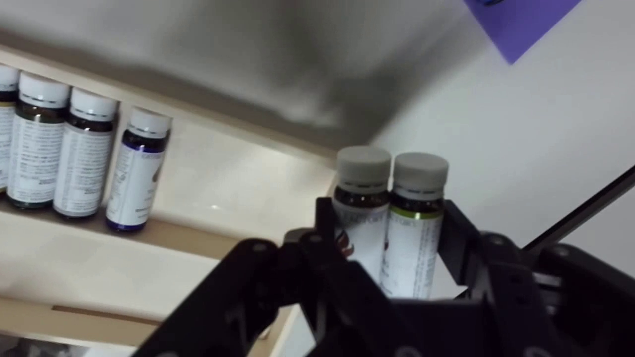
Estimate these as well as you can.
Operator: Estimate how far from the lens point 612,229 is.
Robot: Approximately 32.2 cm.
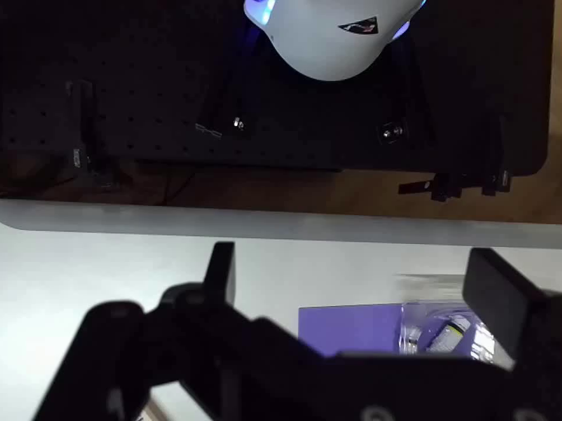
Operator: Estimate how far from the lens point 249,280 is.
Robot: Approximately 53.9 cm.
